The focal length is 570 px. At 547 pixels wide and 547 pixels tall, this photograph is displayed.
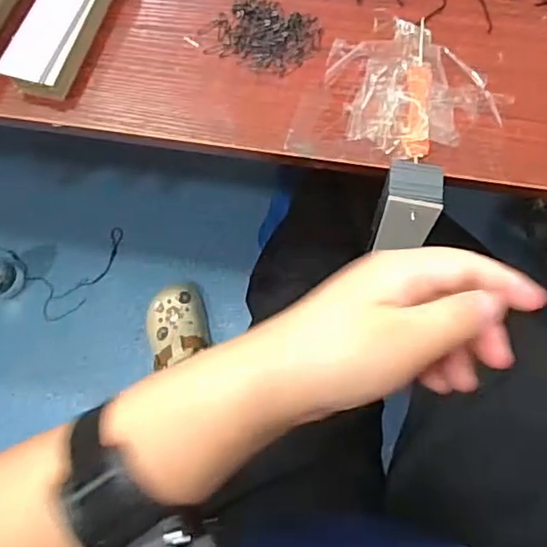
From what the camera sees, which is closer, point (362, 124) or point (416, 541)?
point (362, 124)

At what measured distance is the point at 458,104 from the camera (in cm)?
35.2

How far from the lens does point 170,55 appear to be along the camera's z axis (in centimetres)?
38.5

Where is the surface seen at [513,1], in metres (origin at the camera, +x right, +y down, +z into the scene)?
(0.171, -0.194, 0.368)

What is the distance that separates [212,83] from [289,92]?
0.178ft

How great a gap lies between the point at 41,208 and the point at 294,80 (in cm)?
89.6

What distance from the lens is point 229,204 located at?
1.187 meters

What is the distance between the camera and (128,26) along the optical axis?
0.392 metres

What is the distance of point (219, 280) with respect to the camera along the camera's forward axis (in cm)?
120.7

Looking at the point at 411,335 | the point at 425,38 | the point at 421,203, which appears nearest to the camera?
the point at 411,335

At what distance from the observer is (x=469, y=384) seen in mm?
282

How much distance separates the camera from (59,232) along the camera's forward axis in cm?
114.3

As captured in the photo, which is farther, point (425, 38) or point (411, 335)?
point (425, 38)

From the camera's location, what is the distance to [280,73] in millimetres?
371

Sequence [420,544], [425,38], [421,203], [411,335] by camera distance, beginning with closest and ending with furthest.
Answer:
[411,335]
[421,203]
[425,38]
[420,544]

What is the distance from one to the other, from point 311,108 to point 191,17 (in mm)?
117

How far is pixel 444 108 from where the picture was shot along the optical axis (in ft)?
1.147

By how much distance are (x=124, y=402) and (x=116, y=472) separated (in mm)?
28

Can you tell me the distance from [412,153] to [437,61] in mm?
74

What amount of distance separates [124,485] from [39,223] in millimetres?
973

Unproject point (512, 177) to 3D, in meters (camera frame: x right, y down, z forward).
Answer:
(0.147, -0.061, 0.337)

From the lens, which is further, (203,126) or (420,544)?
(420,544)

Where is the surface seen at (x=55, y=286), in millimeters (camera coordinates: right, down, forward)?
(-404, 10, 1131)
